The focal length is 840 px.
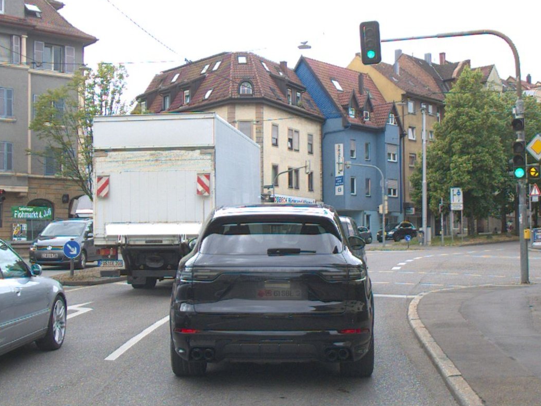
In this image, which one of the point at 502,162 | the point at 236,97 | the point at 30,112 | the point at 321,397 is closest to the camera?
the point at 321,397

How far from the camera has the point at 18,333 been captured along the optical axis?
834 centimetres

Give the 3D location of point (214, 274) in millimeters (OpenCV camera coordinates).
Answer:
(-503, 603, 7460)

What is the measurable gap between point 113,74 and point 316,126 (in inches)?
1207

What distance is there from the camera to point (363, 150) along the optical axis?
260 ft

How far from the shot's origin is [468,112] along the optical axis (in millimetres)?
63447

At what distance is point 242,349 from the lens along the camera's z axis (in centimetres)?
724

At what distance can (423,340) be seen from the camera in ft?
34.0

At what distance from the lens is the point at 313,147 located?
76.6 m

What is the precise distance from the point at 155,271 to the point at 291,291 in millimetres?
10067

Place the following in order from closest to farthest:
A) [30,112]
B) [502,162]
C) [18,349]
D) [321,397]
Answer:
1. [321,397]
2. [18,349]
3. [30,112]
4. [502,162]

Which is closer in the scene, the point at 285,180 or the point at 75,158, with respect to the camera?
the point at 75,158

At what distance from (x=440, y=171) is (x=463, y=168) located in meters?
2.64

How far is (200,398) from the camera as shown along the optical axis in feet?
23.8

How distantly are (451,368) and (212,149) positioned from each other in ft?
29.8

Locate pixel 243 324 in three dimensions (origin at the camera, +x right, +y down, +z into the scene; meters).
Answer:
(-0.24, 1.01, 7.28)

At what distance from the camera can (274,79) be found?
72864 mm

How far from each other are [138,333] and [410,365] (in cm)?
408

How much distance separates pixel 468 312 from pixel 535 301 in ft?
5.05

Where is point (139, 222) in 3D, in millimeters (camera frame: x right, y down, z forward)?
(-2605, 360, 16580)

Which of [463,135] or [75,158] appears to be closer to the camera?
[75,158]

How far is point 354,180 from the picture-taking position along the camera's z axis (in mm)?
78329
